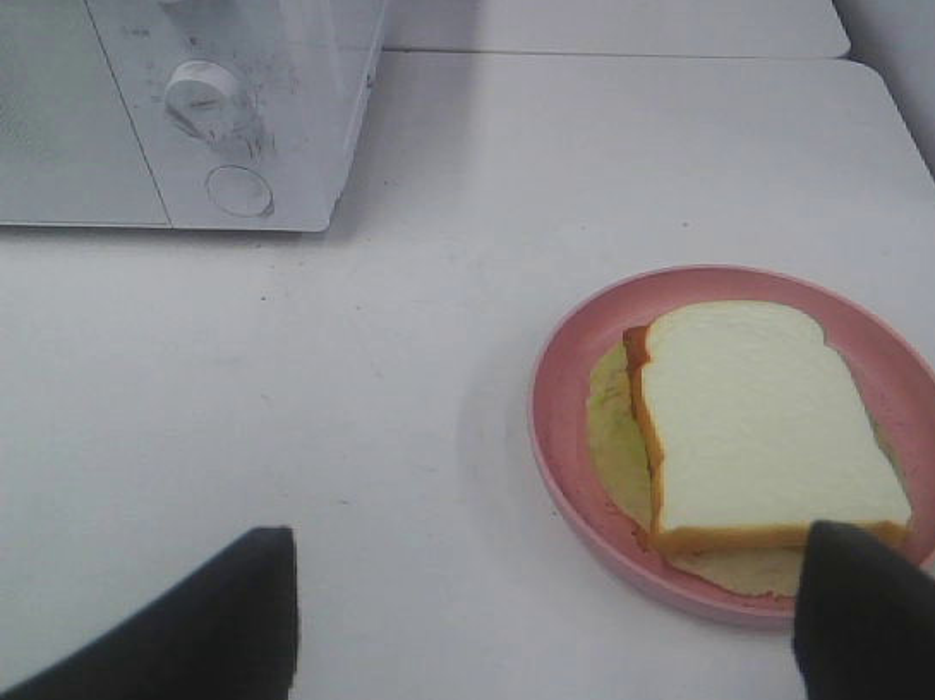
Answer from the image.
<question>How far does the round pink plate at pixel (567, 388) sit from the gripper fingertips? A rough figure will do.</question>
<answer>That's about 33 centimetres.</answer>
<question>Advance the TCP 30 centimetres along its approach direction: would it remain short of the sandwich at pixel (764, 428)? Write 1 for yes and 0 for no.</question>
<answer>0</answer>
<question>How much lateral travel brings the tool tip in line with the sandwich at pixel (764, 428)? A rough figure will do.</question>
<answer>For the sandwich at pixel (764, 428): 10 centimetres to the right.</answer>
